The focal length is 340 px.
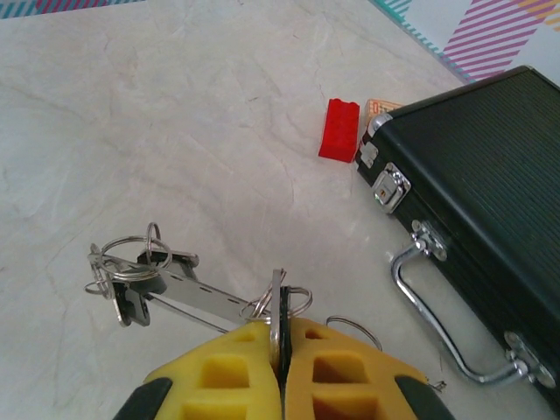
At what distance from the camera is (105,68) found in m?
0.361

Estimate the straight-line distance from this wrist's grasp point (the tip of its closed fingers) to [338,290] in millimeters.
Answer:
172

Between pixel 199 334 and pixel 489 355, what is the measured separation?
202mm

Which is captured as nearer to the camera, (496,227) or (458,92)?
(496,227)

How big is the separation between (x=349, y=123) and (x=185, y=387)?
30.2cm

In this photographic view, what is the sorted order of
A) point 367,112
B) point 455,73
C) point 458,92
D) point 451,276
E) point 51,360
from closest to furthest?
point 51,360, point 451,276, point 458,92, point 367,112, point 455,73

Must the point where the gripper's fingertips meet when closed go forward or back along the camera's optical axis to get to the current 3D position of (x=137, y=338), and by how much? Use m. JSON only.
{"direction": "forward", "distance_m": 0.131}

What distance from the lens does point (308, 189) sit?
305mm

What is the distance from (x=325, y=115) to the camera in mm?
357

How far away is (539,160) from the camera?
0.263 metres

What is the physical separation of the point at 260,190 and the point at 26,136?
0.697 ft

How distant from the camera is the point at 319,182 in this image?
311mm

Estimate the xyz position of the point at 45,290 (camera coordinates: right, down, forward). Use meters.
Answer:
(-0.158, 0.054, 0.233)

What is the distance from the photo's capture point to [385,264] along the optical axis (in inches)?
10.74

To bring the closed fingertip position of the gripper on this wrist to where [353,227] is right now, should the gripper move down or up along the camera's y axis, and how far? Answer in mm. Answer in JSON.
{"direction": "up", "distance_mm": 22}

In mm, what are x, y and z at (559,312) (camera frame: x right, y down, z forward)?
(163, 58, 196)

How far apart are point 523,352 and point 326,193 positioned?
0.177 m

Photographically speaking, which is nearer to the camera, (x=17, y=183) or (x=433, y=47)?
(x=17, y=183)

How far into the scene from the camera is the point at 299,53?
415 mm

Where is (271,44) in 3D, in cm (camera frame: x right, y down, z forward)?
(-0.5, -20.5, 42.0)

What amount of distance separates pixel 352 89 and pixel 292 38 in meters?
0.111

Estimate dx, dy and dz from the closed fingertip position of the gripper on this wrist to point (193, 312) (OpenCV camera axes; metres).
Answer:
(-0.058, 0.035, 0.144)

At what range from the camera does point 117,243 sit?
0.829ft

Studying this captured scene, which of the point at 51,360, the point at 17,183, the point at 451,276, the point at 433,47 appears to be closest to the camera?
the point at 51,360

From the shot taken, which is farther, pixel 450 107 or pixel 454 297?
pixel 450 107

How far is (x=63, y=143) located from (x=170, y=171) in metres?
0.099

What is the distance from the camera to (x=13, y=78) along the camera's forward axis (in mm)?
338
